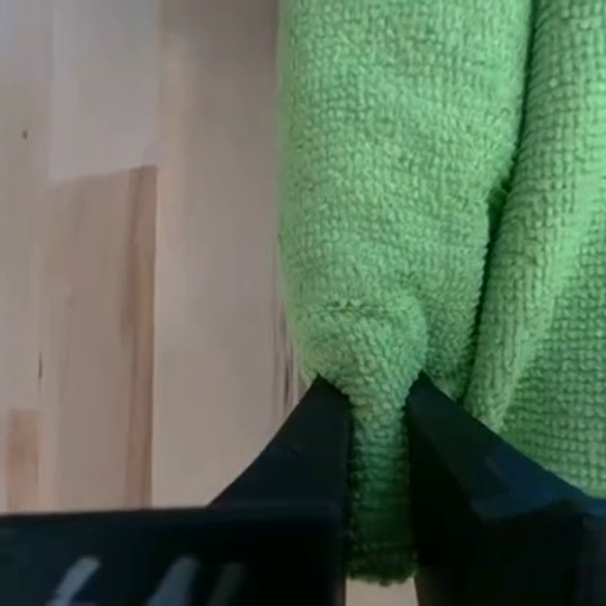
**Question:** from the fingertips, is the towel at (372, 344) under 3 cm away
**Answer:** yes

